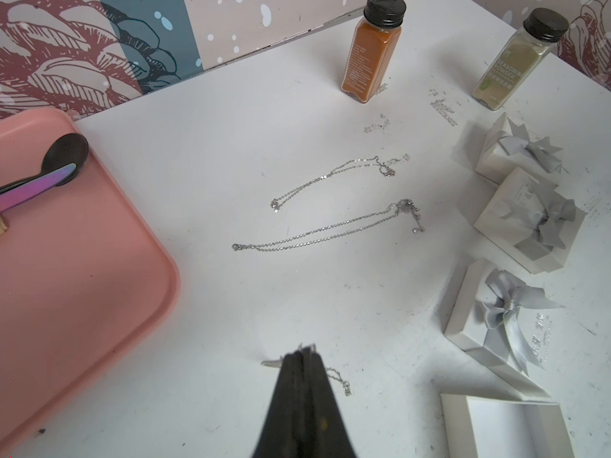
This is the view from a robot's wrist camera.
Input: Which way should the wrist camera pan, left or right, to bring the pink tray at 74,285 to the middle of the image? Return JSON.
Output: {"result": "left"}
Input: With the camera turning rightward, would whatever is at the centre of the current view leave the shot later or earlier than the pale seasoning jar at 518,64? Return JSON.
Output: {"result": "earlier"}
